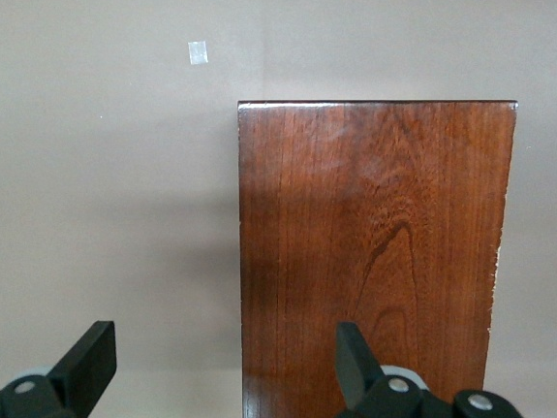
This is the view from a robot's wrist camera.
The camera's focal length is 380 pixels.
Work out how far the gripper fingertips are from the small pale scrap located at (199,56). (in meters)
0.444 metres
